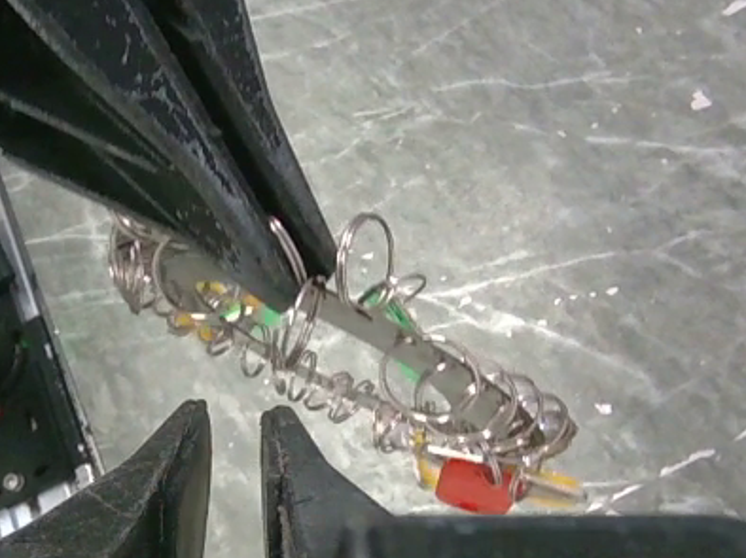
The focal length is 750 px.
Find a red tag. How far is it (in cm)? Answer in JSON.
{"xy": [466, 483], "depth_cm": 18.9}
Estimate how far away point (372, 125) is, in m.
0.503
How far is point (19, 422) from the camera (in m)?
0.488
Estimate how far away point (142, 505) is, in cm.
9.1
